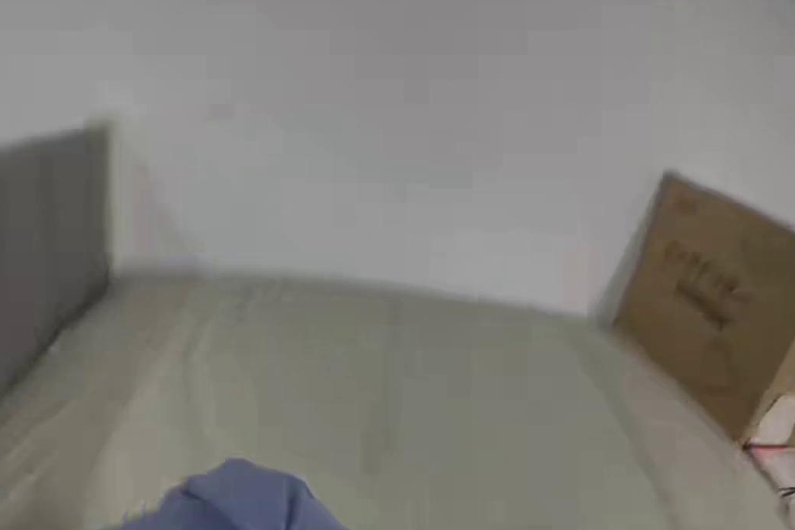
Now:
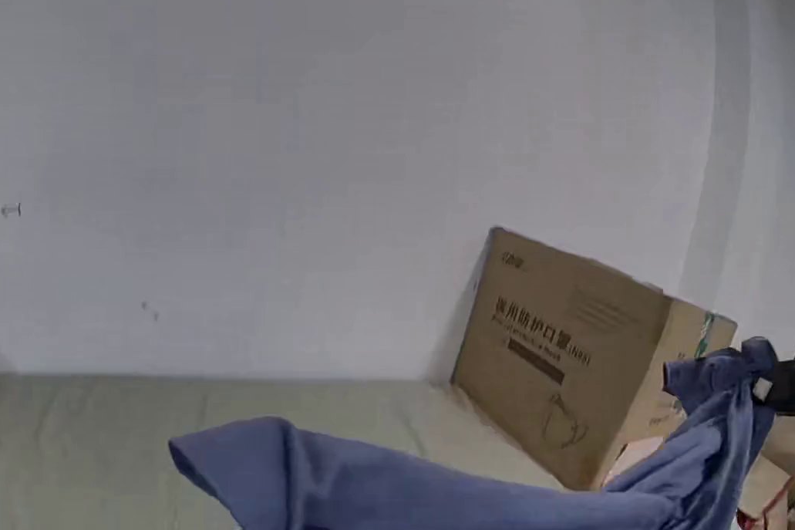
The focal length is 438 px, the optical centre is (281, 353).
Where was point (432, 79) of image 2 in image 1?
[606, 24]
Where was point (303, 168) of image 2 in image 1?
[494, 94]
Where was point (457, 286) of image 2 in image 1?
[627, 228]
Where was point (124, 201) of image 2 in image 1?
[327, 111]
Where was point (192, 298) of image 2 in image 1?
[386, 210]
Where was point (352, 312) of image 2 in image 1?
[532, 240]
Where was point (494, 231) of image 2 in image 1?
[667, 176]
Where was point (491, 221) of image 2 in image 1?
[665, 165]
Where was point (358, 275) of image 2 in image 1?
[540, 204]
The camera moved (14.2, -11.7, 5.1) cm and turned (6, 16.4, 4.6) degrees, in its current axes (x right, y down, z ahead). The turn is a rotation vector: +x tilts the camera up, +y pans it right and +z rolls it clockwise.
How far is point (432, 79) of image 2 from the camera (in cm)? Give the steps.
In image 1: (606, 24)
Lens distortion: too large to triangulate
Depth ≈ 93.0 cm
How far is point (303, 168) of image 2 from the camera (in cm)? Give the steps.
In image 1: (494, 94)
Lens distortion: too large to triangulate
Depth ≈ 95.9 cm
